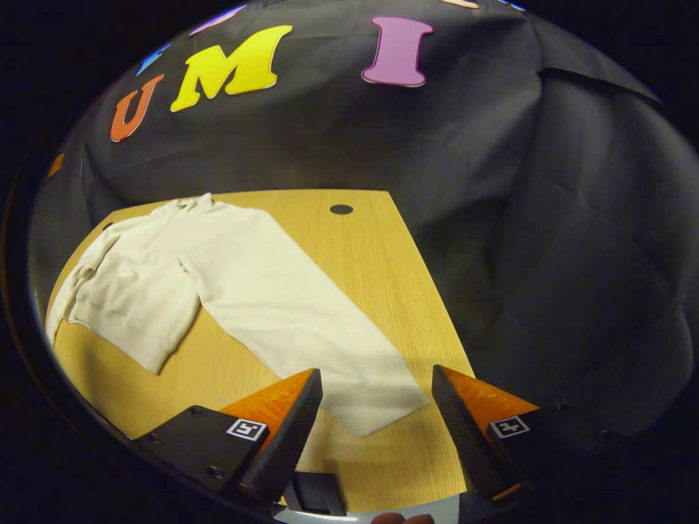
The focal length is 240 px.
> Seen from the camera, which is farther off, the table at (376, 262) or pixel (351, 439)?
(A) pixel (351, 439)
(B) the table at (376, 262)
(B) the table at (376, 262)
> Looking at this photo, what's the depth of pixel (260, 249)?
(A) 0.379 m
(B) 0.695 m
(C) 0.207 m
(A) 0.379 m
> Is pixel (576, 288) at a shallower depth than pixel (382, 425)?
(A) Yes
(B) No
(B) No
